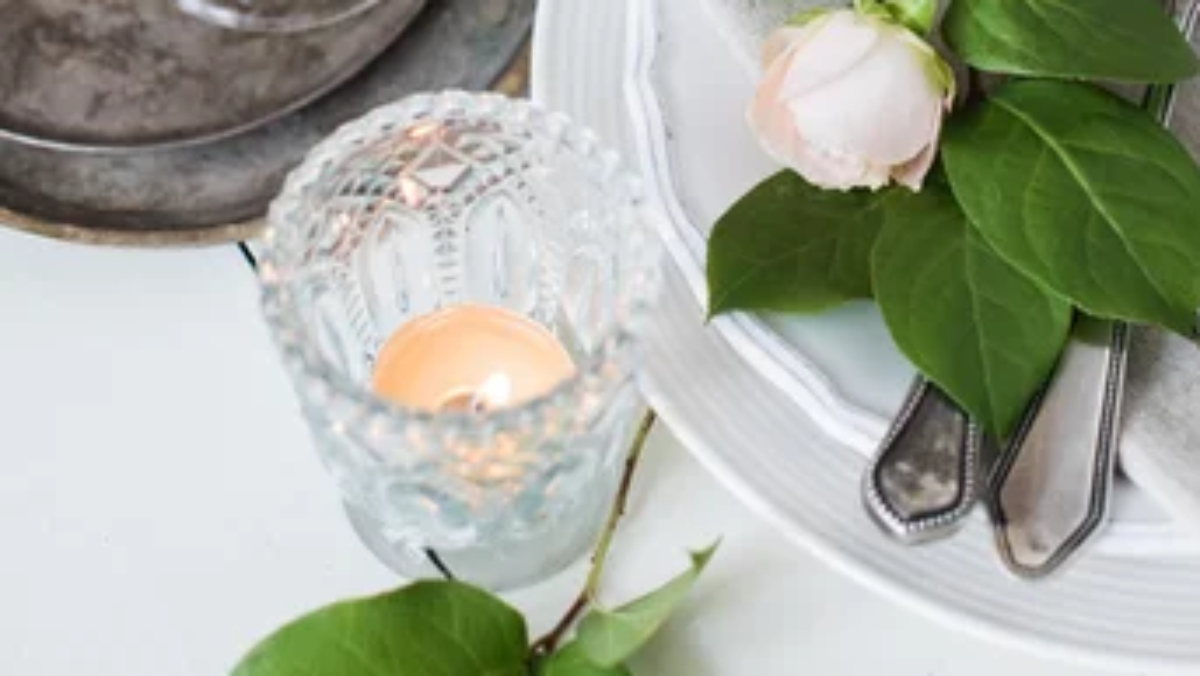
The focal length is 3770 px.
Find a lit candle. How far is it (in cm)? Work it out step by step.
Position in the image: (470, 359)
Opposite edges: (376, 366), (568, 359)
Size in the image = sqrt((568 - 376)^2 + (366 - 359)^2) = 192 px
Real size: about 3.7 cm
Depth = focal length * real size / size in the image = 3770 * 3.7 / 192 = 72.7 cm
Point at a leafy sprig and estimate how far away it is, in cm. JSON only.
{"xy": [1012, 131], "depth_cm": 69.8}
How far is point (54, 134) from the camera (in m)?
0.783
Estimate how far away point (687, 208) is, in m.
0.725
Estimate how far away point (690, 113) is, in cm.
74.1
